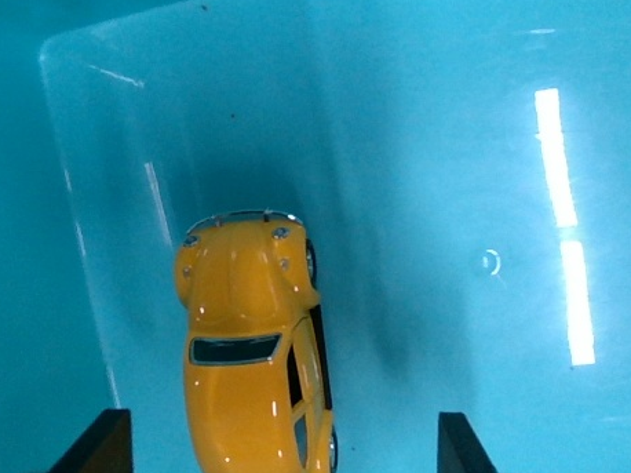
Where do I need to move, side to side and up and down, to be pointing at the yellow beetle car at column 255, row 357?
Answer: Left: 7mm, then up: 27mm.
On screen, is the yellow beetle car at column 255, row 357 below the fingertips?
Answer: No.
